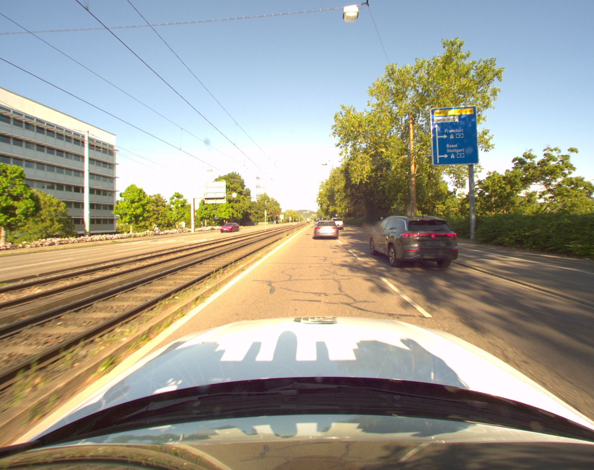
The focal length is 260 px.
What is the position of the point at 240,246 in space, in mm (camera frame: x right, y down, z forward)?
(-3847, 726, 18763)

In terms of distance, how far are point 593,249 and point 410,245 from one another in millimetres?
6693

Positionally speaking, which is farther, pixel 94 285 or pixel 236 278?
pixel 94 285

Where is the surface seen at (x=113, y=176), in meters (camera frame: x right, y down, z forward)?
(-46.52, -14.94, 69.28)

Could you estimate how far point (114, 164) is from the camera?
223ft

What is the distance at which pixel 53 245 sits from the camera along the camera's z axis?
24723mm

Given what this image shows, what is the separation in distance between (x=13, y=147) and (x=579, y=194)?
7578cm

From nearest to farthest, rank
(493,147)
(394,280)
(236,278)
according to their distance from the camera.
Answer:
(394,280)
(236,278)
(493,147)

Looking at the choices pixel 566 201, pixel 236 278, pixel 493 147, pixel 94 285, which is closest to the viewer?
pixel 236 278

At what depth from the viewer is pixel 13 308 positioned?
5.94m

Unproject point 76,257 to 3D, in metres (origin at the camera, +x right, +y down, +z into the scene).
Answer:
(-12.13, 1.19, 15.46)

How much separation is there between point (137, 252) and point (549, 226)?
2090cm

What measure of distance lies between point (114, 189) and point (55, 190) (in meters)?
14.8

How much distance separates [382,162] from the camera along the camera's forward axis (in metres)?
31.4

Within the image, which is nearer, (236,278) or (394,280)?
(394,280)

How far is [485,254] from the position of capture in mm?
9946

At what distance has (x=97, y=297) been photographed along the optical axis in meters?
6.12

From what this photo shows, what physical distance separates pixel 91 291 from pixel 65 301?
732 millimetres

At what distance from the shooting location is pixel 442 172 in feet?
102

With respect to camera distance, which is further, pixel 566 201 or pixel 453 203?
pixel 453 203

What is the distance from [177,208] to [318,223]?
1356 inches

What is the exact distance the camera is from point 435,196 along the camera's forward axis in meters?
30.6

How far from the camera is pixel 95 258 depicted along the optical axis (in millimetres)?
14565
